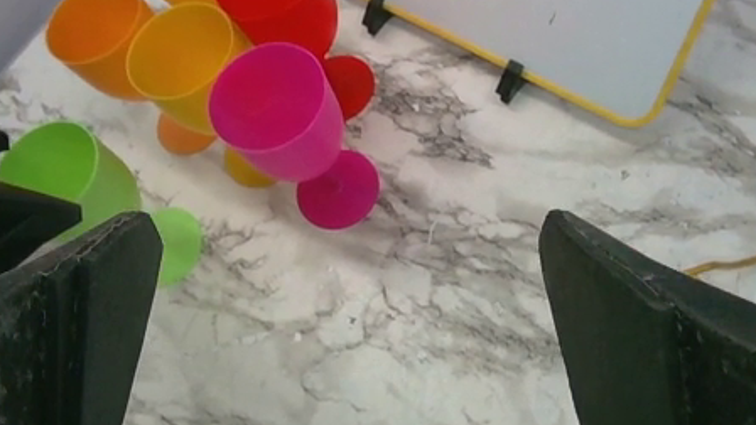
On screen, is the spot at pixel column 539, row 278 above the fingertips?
No.

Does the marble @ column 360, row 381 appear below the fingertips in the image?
Yes.

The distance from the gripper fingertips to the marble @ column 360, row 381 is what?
I'd put it at 0.389 m.

